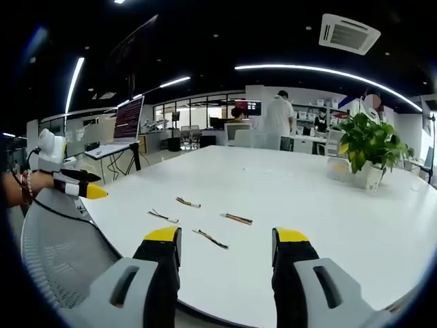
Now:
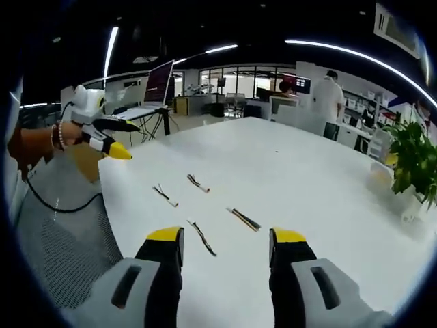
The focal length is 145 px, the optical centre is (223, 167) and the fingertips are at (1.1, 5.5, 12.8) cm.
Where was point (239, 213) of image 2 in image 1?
[233, 215]
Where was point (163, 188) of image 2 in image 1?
[158, 211]
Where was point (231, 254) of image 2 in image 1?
[238, 246]
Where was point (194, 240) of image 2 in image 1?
[203, 242]
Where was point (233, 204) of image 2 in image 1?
[224, 210]
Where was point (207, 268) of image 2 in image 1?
[217, 260]
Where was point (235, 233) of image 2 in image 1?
[235, 229]
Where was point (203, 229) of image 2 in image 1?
[208, 233]
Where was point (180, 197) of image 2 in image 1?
[177, 214]
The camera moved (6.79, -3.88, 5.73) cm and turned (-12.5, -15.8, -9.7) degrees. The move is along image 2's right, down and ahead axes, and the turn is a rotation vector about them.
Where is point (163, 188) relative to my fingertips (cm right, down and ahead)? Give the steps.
Match in image 1: (158, 211)
Lens distortion: too large to triangulate
Depth ≈ 33.3 cm
Right of the camera ≈ -14.9 cm
Down from the camera ≈ 5.4 cm
Offset = (right, down, depth) - fingertips = (-14.9, 5.4, 33.3) - (1.1, 5.5, 12.8) = (-16.0, -0.1, 20.5) cm
Would the fingertips close on that exact spot? no
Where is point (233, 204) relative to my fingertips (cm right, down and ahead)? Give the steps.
Match in image 1: (224, 210)
Lens distortion: small
With the camera's turn undone = (224, 210) rotated by (12.5, 15.8, 9.7) degrees = (259, 181)
Shift in x = 259 - 233 = 26 px
Pixels from centre = 259 - 223 = 36 px
Depth = (focal length · move right - pixels from centre · move ahead) / shift = (145 · 6.79 - 36 · 5.73) / 26 = (984.55 - 206.28) / 26 = 778.27 / 26 = 29.9 cm
Right of the camera ≈ 2.0 cm
Down from the camera ≈ 8.0 cm
Offset = (right, down, depth) - fingertips = (2.0, 8.0, 29.9) - (1.1, 5.5, 12.8) = (0.9, 2.5, 17.1) cm
Would the fingertips close on that exact spot? no
